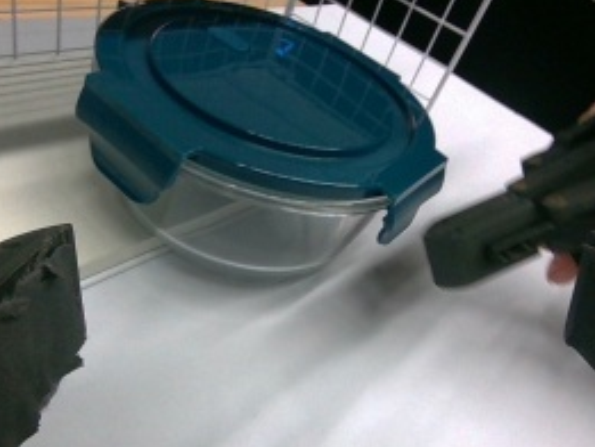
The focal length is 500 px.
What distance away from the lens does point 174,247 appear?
20.3cm

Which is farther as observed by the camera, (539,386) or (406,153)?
(539,386)

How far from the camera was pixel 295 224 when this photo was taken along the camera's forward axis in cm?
19.0

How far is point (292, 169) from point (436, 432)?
124 mm

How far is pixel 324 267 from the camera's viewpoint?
25.7cm

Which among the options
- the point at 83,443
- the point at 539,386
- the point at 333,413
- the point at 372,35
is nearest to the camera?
the point at 83,443

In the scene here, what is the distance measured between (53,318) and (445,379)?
0.194m

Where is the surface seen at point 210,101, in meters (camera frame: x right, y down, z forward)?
(-0.035, -0.049, 0.198)

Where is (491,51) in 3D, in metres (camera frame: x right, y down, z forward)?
(0.262, -0.233, 0.681)

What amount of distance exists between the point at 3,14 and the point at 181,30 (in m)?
0.161

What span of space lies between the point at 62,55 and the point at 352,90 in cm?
18.2

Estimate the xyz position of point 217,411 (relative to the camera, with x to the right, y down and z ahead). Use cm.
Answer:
(-3.0, 7.0, 18.2)

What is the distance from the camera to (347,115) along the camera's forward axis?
232 mm

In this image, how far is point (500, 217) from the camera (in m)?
0.185

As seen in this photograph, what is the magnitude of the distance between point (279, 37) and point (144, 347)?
6.66 inches

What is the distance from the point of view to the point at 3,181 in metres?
0.211

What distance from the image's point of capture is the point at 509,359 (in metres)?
0.252

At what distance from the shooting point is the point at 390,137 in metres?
0.225

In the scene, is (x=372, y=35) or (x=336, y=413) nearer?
(x=336, y=413)

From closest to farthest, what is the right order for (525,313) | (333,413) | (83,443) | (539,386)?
(83,443) < (333,413) < (539,386) < (525,313)

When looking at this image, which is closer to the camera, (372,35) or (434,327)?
(434,327)

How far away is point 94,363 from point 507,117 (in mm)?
460

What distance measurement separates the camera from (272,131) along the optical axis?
0.637 ft
